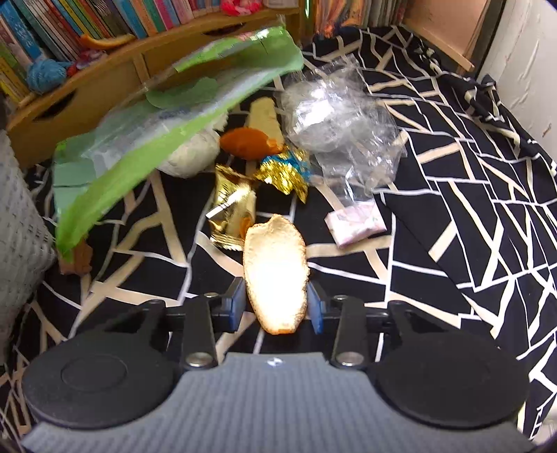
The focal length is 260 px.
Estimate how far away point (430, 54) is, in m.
0.32
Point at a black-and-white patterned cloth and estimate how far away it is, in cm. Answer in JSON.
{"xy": [467, 249], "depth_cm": 18.0}
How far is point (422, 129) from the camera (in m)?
0.26
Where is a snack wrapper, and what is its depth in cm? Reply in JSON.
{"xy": [230, 216], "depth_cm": 18.1}
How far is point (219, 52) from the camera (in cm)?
18.9
